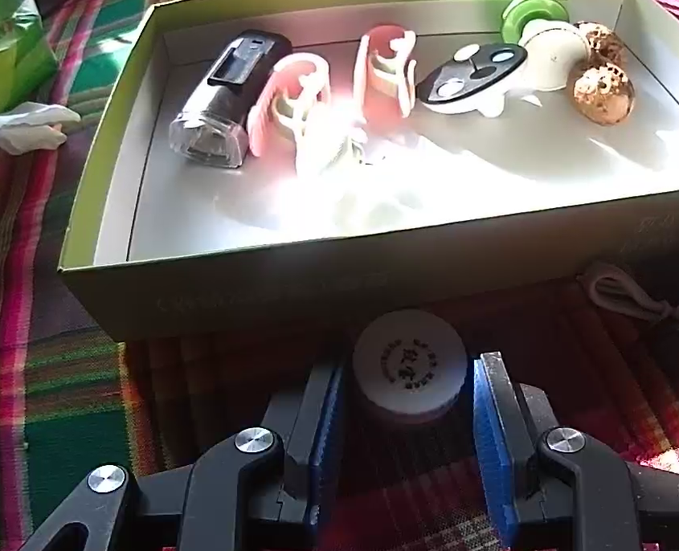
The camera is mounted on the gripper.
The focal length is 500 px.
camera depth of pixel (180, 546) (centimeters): 6
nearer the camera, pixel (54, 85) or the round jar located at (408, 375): round jar located at (408, 375)
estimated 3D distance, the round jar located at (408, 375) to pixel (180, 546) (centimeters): 6
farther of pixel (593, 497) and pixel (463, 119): pixel (463, 119)
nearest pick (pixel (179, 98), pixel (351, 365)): pixel (351, 365)
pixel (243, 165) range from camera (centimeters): 17
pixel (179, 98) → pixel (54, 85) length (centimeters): 9
